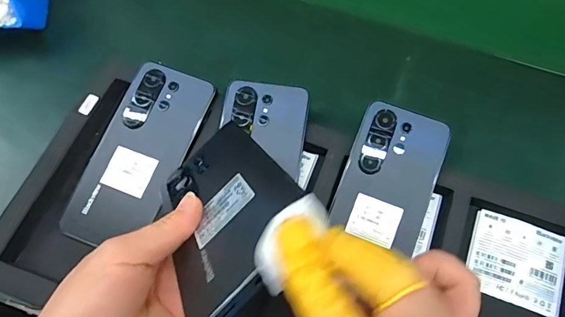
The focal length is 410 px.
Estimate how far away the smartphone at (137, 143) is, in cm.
36.7
